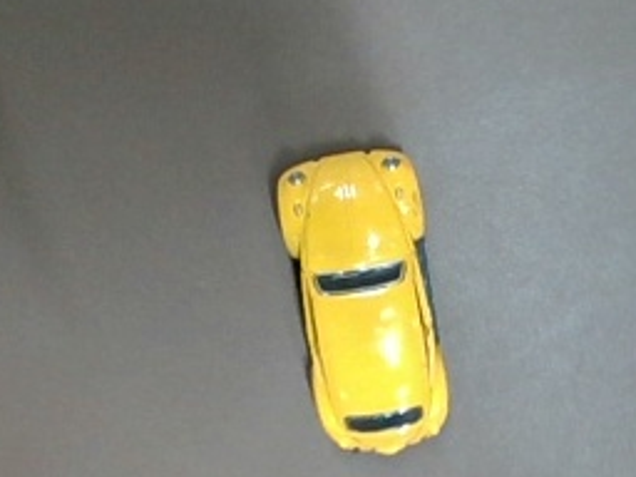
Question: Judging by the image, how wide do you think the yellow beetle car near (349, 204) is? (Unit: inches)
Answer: 1.6 inches

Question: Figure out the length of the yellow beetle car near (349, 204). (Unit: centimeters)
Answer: 9.9 centimeters

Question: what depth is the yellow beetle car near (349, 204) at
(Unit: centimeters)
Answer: 29.5 centimeters

